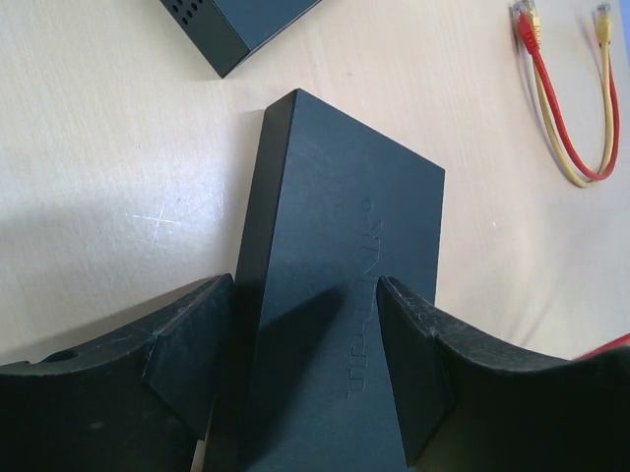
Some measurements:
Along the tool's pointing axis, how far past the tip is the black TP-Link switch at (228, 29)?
About 2.5 inches.
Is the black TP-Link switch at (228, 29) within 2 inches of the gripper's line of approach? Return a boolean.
False
